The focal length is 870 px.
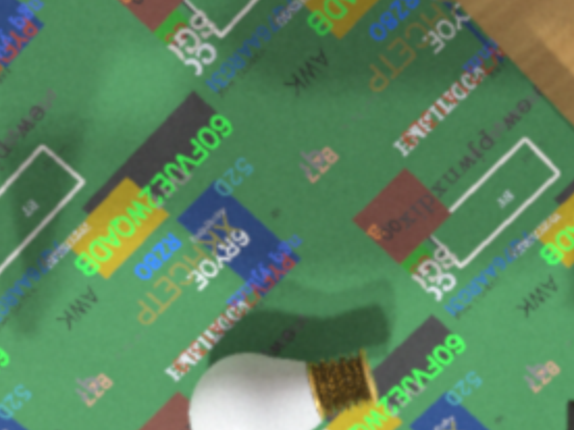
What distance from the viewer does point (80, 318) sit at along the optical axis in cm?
18.3

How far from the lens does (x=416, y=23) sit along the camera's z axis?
16.6 cm

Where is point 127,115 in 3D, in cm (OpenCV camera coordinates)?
(-3.1, -1.9, 17.1)

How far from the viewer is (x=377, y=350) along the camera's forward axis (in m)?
0.184

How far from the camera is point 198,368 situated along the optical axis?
0.186 metres

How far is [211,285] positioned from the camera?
0.593 feet

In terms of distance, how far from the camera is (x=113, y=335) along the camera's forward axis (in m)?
0.184

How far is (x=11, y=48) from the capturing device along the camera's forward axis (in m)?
0.168

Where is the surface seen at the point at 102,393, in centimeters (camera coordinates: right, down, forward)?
(-3.9, 3.8, 18.7)

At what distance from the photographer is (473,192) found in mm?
175
